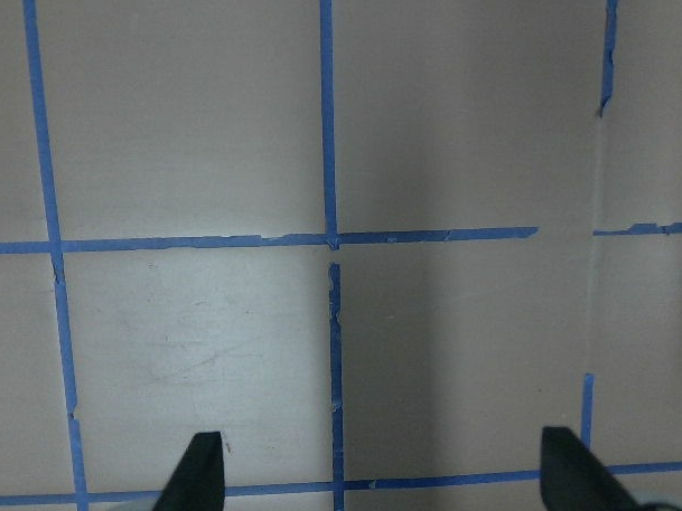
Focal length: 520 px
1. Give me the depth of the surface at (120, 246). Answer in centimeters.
Looks like 45.3 cm.
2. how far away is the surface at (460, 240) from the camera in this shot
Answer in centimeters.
Roughly 46.7 cm from the viewpoint.
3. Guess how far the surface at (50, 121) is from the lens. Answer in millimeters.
Approximately 430 mm.
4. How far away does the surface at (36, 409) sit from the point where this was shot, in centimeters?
47.5 cm or so.
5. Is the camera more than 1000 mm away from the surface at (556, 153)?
no
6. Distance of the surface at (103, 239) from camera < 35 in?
yes
